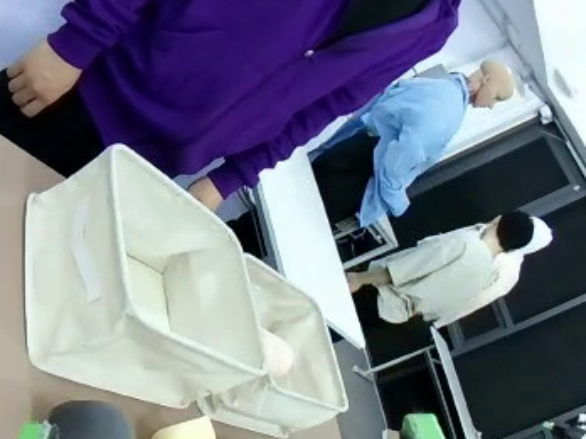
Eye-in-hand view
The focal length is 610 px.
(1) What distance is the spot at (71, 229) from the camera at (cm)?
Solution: 60.4 cm.
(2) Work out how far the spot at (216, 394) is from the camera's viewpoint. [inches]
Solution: 31.7 in.
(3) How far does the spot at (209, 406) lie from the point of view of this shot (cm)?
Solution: 81.2 cm.
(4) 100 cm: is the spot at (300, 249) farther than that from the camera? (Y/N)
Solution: Y.
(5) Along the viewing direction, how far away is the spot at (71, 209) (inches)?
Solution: 24.2 in.
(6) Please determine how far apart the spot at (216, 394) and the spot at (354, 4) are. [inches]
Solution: 21.6 in.
